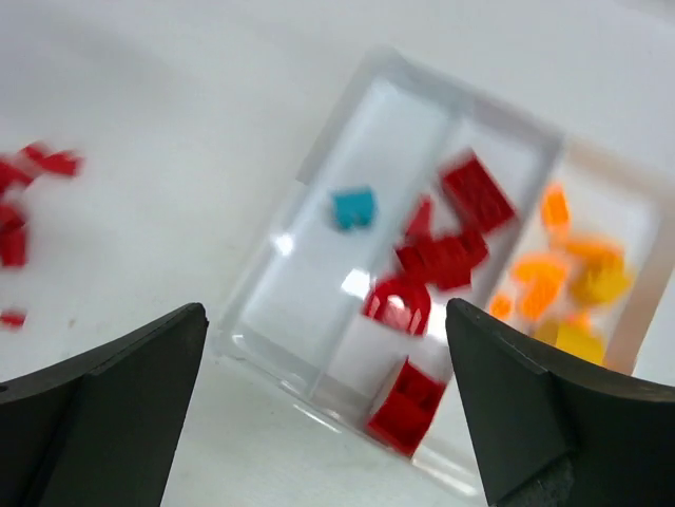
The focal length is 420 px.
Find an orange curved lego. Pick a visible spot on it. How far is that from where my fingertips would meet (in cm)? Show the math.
Where the fingertips would meet: pixel (325, 310), depth ≈ 14.9 cm
Orange curved lego: pixel (554, 208), depth ≈ 34.5 cm
Forward = object depth − fingertip depth = 34.5 − 14.9 = 19.6 cm
Right of the fingertips ≈ 18.4 cm
Down from the fingertips ≈ -5.9 cm
Distance = √(forward² + right² + down²) = √(19.6² + 18.4² + (-5.9)²) = 27.5 cm
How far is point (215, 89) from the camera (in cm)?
39.0
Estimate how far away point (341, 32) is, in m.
0.40
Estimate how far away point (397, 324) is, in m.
0.32
